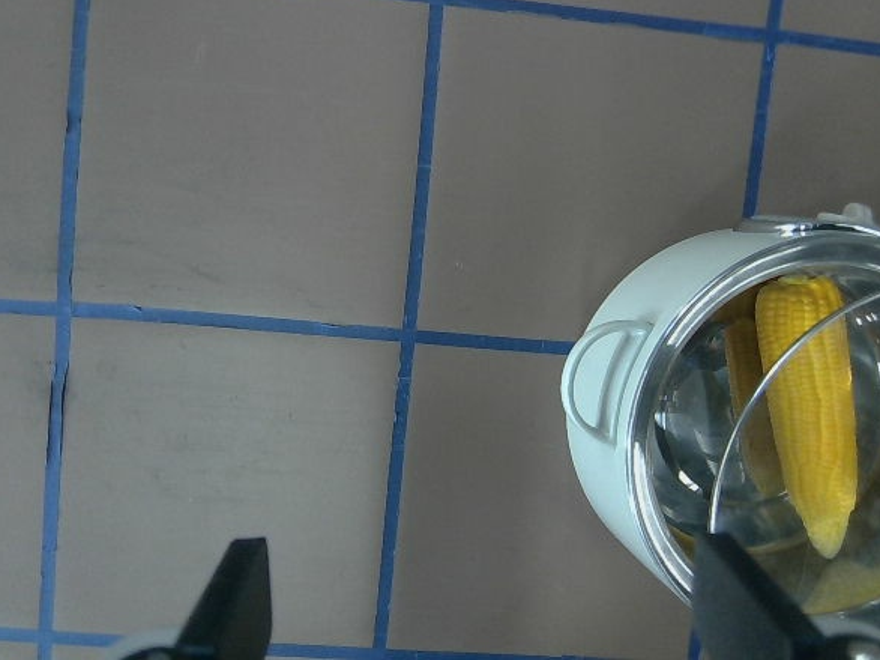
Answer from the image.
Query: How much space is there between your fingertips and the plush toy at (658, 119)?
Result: plush toy not visible
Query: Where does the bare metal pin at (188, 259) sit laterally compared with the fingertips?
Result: not in frame
